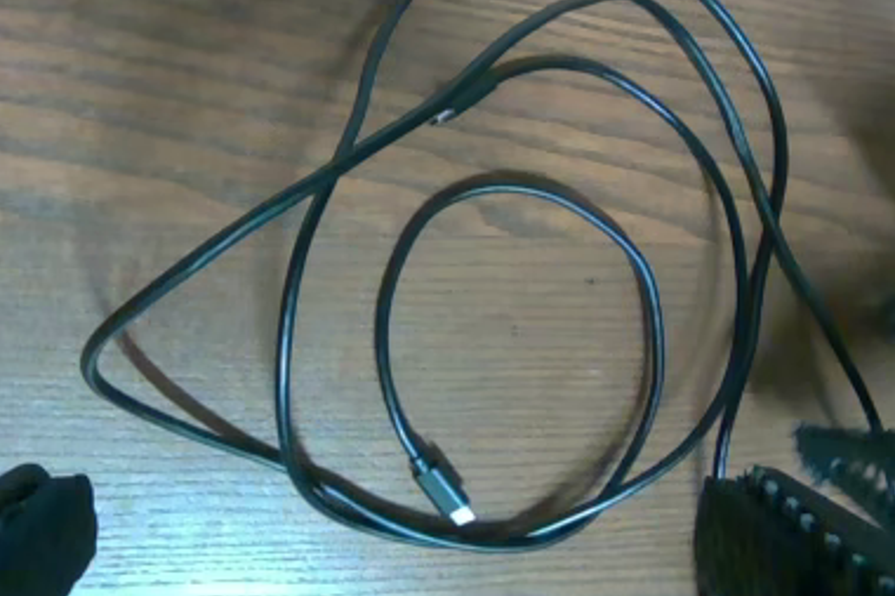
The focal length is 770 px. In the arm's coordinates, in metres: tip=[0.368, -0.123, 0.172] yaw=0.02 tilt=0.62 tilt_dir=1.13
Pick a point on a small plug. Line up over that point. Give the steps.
Small plug: pixel (434, 474)
Going straight down, the gripper lands at: (239, 380)
Offset right in the image ≈ 0.070 m
Offset up in the image ≈ -0.034 m
Image right, in the arm's axes = (cos(yaw), sin(yaw)) = (cos(0.02), sin(0.02)) = (1.000, 0.020)
Image up, in the arm's axes = (-sin(yaw), cos(yaw)) = (-0.020, 1.000)
Move = offset right × image right + offset up × image up = 0.070 × (1.000, 0.020) + (-0.034) × (-0.020, 1.000) = (0.071, -0.033) m
New position = tip + move = (0.368, -0.123) + (0.071, -0.033) = (0.439, -0.156) m
Distance to move = √(0.071² + (-0.033)²) = 0.078 m
Lined up before moving (within 0.02 m)? 0.078 ≥ 0.02, so no
